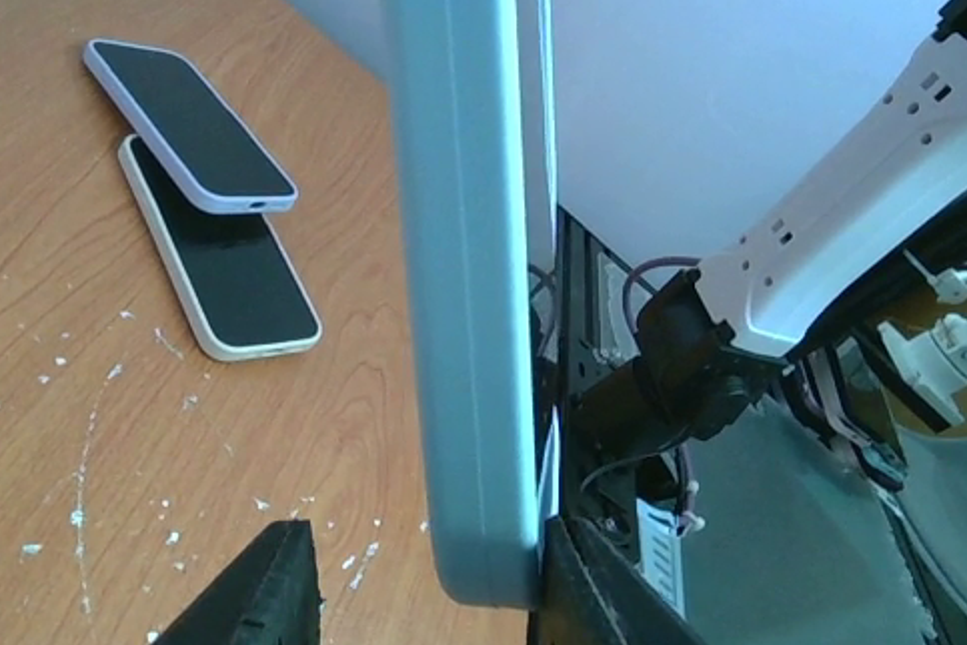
(1) my fingertips and the phone at pixel (225,171): how far apart? [meters] Tell me briefly.
Solution: Approximately 0.380 meters.
